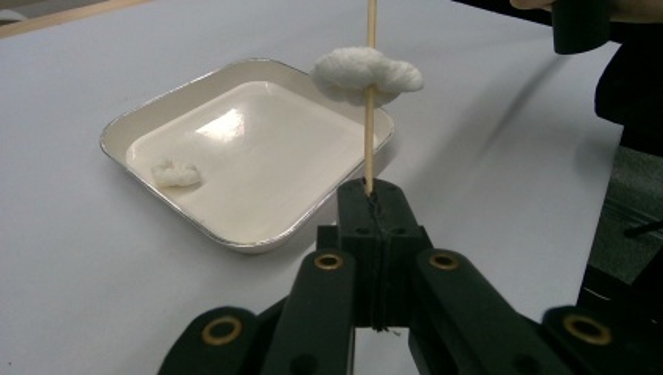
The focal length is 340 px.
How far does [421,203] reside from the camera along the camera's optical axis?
8.30 inches

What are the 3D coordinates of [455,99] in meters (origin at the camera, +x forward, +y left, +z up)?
(0.296, -0.108, 0.077)

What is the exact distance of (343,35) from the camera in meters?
0.374

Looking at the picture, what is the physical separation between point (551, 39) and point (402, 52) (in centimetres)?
18.9

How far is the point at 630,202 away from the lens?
3.515 feet

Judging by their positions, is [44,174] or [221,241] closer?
[221,241]

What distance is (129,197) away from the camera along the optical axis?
0.660ft

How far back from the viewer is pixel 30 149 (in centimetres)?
22.5

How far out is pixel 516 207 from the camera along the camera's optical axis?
213mm

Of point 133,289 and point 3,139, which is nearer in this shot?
point 133,289

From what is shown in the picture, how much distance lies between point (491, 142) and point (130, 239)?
0.249 m

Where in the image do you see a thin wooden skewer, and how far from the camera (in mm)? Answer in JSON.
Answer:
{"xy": [371, 100], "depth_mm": 118}

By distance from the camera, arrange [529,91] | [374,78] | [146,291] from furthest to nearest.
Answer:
[529,91], [146,291], [374,78]

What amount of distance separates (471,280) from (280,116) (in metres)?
0.220

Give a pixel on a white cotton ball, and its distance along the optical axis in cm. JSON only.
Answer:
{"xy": [368, 72], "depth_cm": 10.3}

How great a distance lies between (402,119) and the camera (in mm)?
271

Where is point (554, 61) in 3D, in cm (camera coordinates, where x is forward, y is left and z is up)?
(35.6, -23.5, 13.3)

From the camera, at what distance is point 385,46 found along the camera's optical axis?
36.1cm

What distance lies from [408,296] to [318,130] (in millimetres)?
188
